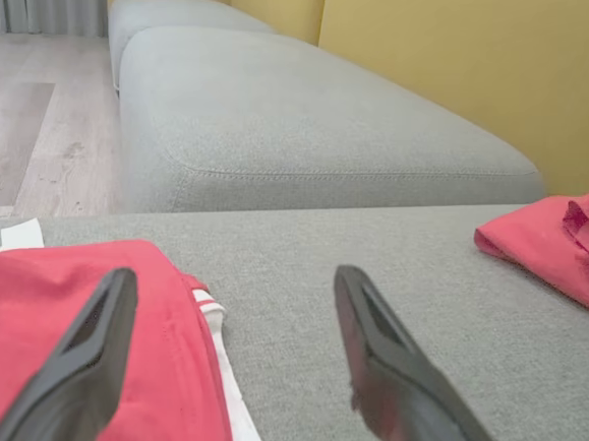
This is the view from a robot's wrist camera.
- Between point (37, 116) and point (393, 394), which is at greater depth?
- point (37, 116)
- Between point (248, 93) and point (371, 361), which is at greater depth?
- point (248, 93)
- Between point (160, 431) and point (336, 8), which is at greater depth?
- point (336, 8)
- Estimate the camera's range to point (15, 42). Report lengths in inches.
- 106.6 in
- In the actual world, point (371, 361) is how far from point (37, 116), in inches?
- 72.2 in
